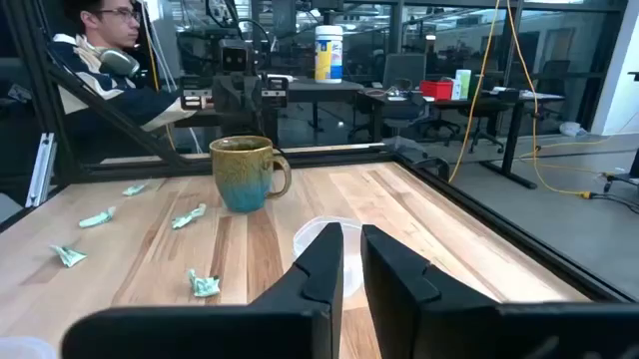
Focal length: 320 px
Q1. can u tell if the mug at (245, 172) is left or right of gripper
A1. left

Q2. Looking down the gripper's axis, how far ahead of the tips is the mug at (245, 172)? A rough figure will do.
A2. 379 mm

